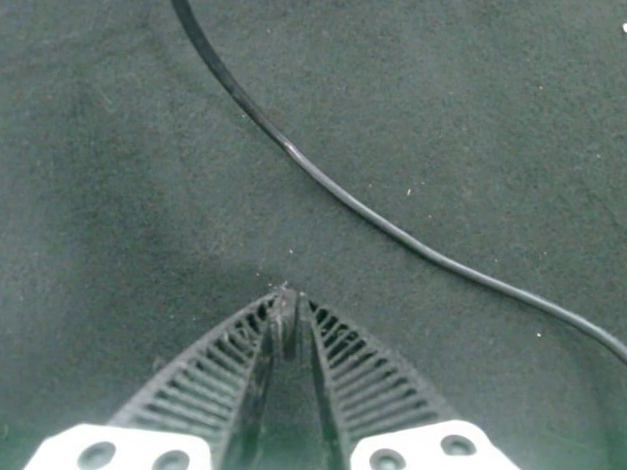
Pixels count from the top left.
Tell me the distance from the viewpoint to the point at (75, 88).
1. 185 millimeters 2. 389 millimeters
1
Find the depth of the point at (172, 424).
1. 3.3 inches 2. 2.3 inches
1
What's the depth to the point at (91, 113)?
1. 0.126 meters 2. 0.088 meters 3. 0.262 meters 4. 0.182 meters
4
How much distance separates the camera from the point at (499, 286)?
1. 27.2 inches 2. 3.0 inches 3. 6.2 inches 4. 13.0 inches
3
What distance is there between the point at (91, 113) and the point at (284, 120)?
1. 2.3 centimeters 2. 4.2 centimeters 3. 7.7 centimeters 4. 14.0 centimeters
3
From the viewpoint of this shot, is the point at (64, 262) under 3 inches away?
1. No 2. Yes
1
